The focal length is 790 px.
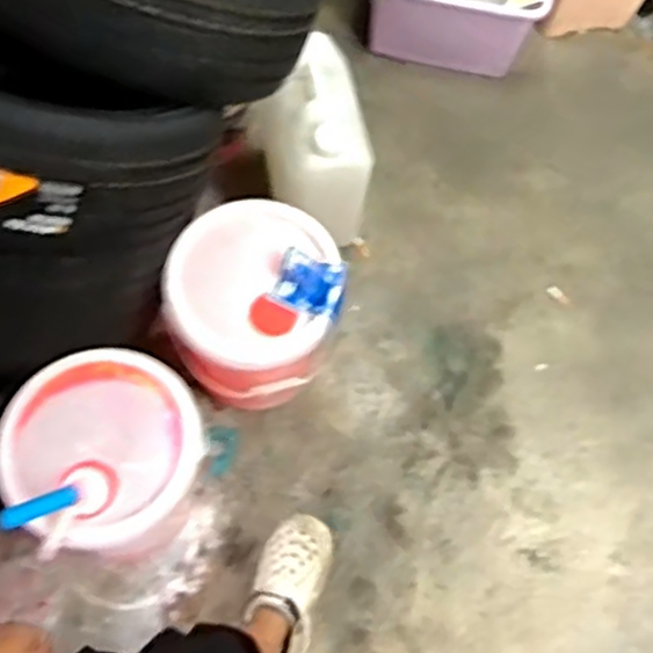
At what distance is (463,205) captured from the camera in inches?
72.26

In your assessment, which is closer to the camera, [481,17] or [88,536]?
[88,536]

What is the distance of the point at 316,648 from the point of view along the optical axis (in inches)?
56.30

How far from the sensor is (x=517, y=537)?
155.7 cm

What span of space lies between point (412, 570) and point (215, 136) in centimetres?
86.2

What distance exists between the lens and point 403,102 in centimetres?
199.9

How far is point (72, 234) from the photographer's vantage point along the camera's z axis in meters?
1.15

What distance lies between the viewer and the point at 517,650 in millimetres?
1473

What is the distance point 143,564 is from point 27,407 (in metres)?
0.41

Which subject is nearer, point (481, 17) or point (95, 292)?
point (95, 292)

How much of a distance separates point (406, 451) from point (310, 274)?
18.44 inches

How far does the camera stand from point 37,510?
1.02 meters

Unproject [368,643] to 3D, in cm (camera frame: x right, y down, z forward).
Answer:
(7.4, 56.7, 145.1)

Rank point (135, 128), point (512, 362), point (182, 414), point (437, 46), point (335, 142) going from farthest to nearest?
1. point (437, 46)
2. point (512, 362)
3. point (335, 142)
4. point (182, 414)
5. point (135, 128)

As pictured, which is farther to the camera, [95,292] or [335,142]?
[335,142]

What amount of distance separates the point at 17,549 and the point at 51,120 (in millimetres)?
784

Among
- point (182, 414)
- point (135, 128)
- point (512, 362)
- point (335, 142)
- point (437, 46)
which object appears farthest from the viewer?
point (437, 46)

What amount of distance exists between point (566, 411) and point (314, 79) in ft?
2.82

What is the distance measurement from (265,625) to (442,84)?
1.38 metres

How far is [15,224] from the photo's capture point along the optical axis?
1.01m

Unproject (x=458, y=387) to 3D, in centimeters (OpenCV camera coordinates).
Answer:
(27.6, 12.7, 167.0)

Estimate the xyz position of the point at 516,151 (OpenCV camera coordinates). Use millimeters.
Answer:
(472, -435, 1957)

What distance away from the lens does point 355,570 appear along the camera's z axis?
1495 millimetres
